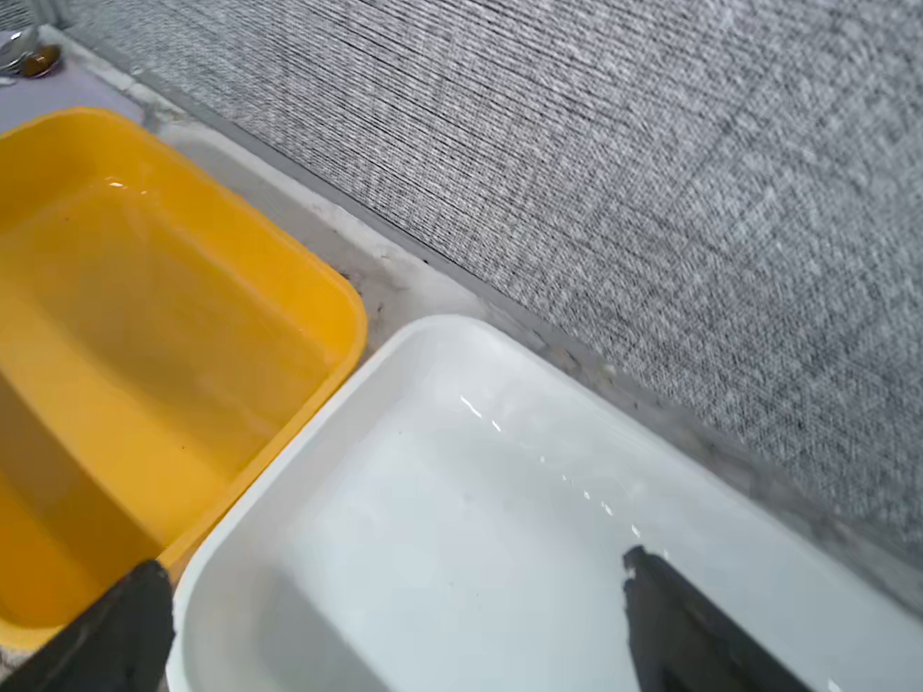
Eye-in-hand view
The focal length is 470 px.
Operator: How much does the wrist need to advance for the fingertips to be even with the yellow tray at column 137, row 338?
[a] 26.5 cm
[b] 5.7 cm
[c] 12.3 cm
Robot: [a]
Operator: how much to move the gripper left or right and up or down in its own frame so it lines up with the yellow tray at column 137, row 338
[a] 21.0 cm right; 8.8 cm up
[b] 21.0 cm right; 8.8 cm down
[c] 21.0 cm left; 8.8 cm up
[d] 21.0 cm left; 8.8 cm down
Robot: [d]
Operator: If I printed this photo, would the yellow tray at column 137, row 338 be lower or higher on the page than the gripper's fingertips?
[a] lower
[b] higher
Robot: [b]
